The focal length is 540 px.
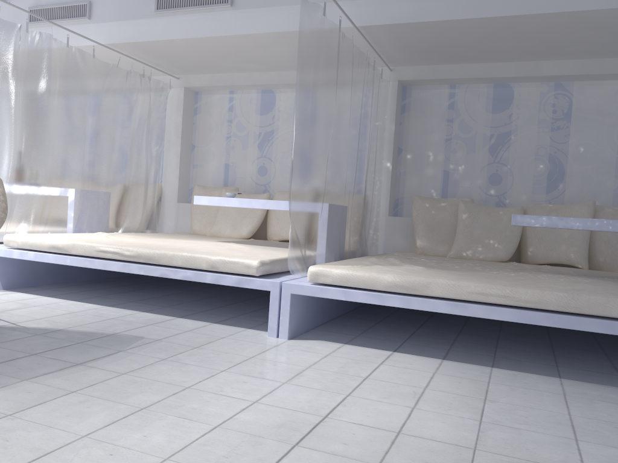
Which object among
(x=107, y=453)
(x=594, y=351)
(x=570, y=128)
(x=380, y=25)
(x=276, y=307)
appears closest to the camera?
(x=107, y=453)

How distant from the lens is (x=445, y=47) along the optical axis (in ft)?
13.3

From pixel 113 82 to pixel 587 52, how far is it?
3.81 m

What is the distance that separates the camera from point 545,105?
14.4 ft

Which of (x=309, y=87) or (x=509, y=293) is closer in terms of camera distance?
(x=509, y=293)

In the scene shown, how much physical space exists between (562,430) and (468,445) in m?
0.40

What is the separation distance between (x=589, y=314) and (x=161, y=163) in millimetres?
4604

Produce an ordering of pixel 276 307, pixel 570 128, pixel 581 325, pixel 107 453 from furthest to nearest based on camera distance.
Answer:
pixel 570 128 → pixel 276 307 → pixel 581 325 → pixel 107 453

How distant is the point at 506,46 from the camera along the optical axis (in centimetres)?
393

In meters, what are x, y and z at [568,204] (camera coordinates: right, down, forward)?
(1.99, -0.21, 4.10)

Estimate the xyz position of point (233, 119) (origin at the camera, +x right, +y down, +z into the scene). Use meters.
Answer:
(-0.77, -1.15, 5.46)

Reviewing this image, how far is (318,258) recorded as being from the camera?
3.36 metres

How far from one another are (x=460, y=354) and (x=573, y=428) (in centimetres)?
94

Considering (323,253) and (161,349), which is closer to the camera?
(161,349)

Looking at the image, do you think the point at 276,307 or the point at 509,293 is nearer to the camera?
the point at 509,293

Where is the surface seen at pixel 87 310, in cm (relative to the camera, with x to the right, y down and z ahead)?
(-134, 47, 322)

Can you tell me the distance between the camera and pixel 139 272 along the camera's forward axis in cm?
316

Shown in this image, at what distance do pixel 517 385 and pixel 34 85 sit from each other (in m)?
3.73

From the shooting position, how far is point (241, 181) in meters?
5.43

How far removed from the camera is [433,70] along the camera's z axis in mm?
4523

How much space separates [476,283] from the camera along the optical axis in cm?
249

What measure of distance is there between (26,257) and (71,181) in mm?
962

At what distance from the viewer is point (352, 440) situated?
5.21 ft
